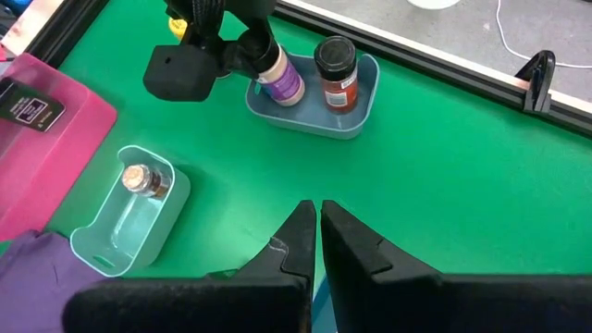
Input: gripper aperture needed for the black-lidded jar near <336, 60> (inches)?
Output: It's about 1.6in across.
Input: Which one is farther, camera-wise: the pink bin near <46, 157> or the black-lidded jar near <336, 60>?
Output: The more distant is the pink bin.
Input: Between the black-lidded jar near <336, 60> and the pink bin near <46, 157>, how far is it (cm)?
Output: It comes to 41.7cm.
